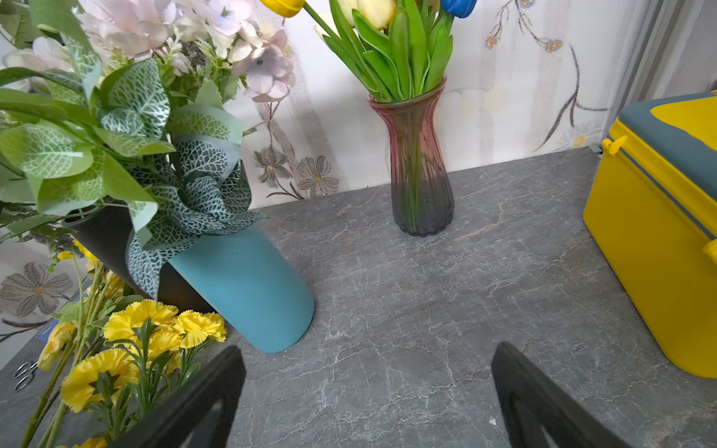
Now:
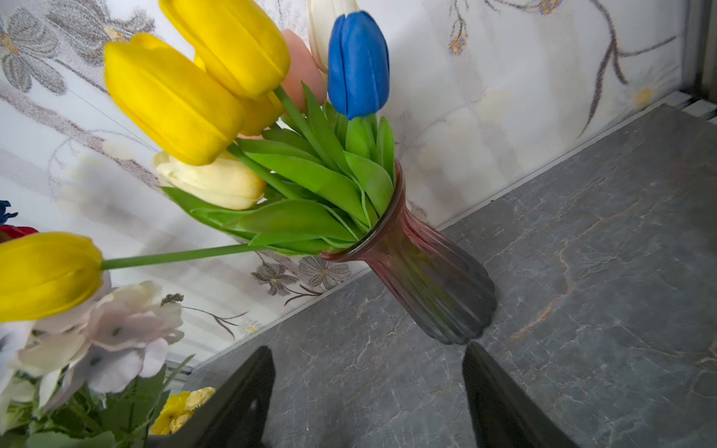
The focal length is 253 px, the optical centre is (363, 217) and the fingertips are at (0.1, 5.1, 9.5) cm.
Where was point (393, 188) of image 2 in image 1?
[439, 81]
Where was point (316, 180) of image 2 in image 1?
[416, 36]
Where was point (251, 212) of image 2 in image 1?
[377, 32]
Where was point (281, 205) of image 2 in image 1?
[388, 42]
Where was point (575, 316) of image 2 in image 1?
[497, 234]
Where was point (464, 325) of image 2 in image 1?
[428, 222]
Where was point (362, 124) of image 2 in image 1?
[447, 24]
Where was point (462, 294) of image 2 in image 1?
[435, 201]
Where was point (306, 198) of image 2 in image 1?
[401, 47]
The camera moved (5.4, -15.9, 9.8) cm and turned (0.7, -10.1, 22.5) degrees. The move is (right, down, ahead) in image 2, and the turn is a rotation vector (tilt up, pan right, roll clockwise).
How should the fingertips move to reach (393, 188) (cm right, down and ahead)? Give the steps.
Match in image 1: (439, 81)
Lens distortion: small, but non-square pixels can throw off triangulation
Depth by eye ≈ 18.5 cm
Right of the camera = (x − centre x) × depth ÷ focal length = (393 − 363) × 18.5 ÷ 253 = 2.2 cm
Down from the camera = (y − centre y) × depth ÷ focal length = (188 − 217) × 18.5 ÷ 253 = -2.1 cm
From the fingertips = (right, down, depth) − fingertips = (2.2, -2.1, 18.5) − (0.1, 5.1, 9.5) = (2.1, -7.2, 9.0) cm
Between the fingers? no
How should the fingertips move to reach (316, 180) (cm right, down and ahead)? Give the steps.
Match in image 1: (416, 36)
Lens distortion: small, but non-square pixels can throw off triangulation
Depth by eye ≈ 14.4 cm
Right of the camera = (x − centre x) × depth ÷ focal length = (316 − 363) × 14.4 ÷ 253 = -2.7 cm
Down from the camera = (y − centre y) × depth ÷ focal length = (180 − 217) × 14.4 ÷ 253 = -2.1 cm
From the fingertips = (right, down, depth) − fingertips = (-2.7, -2.1, 14.4) − (0.1, 5.1, 9.5) = (-2.8, -7.2, 4.9) cm
Between the fingers? no
